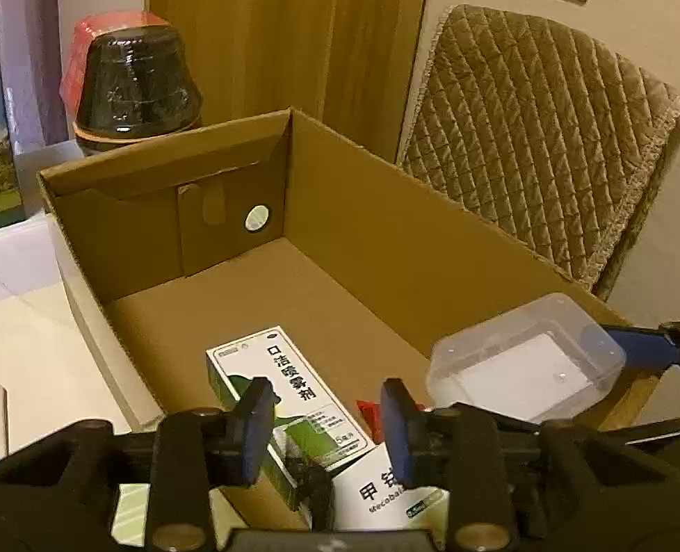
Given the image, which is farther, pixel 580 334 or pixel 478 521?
pixel 580 334

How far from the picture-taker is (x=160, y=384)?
0.34m

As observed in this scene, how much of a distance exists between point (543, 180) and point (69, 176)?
618mm

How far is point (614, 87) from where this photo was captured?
57.6 cm

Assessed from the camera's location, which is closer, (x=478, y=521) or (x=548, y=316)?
(x=478, y=521)

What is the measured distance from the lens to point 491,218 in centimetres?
78.3

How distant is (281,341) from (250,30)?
0.52 m

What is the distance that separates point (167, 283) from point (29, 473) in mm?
355

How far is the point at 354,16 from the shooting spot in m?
0.77

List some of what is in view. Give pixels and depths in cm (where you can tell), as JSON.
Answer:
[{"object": "open cardboard box", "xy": [356, 211], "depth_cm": 39.2}, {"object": "black wrapped pot", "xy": [137, 90], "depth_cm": 41.5}, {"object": "white medicine carton", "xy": [387, 493]}, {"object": "padded chair", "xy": [537, 135], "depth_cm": 69.0}]

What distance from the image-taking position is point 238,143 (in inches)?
15.20

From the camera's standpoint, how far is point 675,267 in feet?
2.09

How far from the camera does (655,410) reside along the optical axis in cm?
71.5

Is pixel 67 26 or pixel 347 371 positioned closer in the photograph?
pixel 347 371

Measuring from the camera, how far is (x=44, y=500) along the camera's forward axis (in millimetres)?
61

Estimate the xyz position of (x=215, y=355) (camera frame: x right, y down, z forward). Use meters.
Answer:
(-0.080, 0.052, 0.326)

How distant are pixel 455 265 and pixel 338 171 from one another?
0.394ft

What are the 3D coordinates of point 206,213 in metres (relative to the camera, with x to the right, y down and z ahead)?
(-0.107, -0.050, 0.405)
